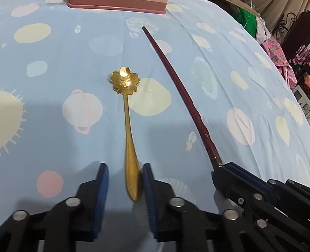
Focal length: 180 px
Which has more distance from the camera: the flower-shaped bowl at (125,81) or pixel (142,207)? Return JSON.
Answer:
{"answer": "flower-shaped bowl at (125,81)"}
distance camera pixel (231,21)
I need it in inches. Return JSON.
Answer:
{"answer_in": 17.6}
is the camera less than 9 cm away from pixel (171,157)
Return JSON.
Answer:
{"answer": false}
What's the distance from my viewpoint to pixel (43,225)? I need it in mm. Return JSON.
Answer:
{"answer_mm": 59}
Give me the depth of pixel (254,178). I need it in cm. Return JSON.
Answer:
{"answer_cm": 12.6}
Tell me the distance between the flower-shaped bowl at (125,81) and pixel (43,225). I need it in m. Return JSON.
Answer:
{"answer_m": 0.134}
